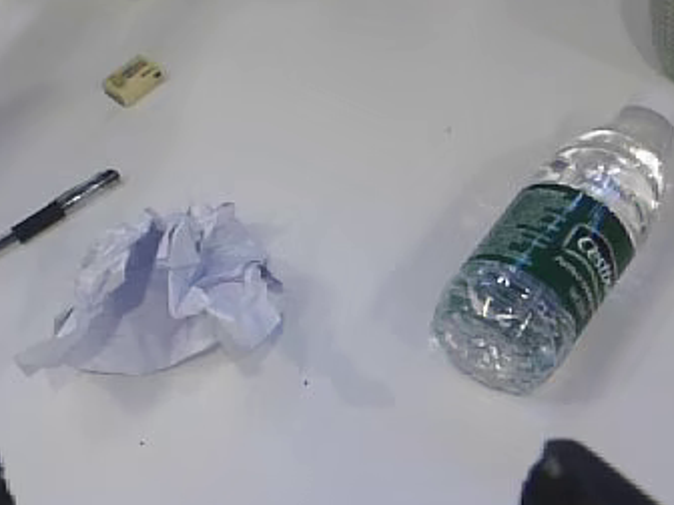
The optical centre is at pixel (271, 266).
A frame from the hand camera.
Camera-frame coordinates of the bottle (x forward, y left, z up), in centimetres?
(41.9, -10.7, -1.4)
